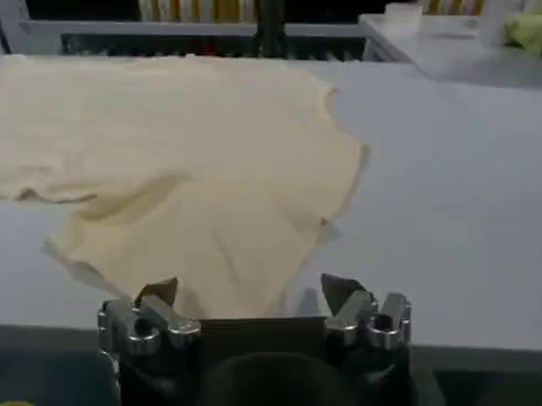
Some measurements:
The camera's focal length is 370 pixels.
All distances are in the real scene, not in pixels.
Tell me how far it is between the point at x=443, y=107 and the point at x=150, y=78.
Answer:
They're about 436 mm apart.
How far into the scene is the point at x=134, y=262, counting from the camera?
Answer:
Maybe 247 mm.
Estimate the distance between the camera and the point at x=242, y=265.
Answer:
Roughly 253 mm from the viewpoint.
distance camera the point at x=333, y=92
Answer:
That's 556 mm.
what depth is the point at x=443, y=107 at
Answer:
The depth is 521 mm.
